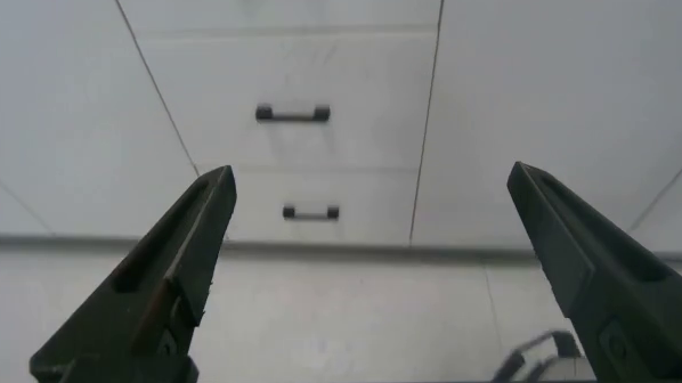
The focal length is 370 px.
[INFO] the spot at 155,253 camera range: 3.5in
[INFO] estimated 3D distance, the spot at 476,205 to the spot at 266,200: 14.3in
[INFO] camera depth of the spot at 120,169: 24.0in
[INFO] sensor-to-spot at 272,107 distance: 19.9in
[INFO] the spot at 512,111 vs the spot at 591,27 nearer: the spot at 591,27
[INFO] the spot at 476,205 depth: 25.1in
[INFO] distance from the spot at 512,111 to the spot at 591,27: 4.9in
